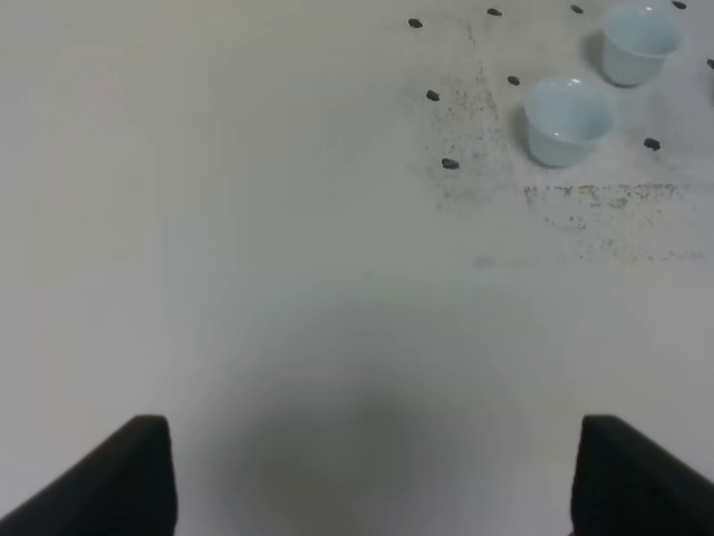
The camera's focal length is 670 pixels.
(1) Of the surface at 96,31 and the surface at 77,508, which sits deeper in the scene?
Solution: The surface at 96,31
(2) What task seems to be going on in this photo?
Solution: The gripper is held over a table with two small cups, perhaps to pick one up, but the exact task isn't clear.
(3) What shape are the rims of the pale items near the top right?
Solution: Their rims are round.
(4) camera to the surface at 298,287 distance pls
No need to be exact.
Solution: 37 centimetres
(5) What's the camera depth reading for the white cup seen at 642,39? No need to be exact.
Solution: 46 centimetres
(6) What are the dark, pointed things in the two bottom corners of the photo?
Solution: The gripper's fingers
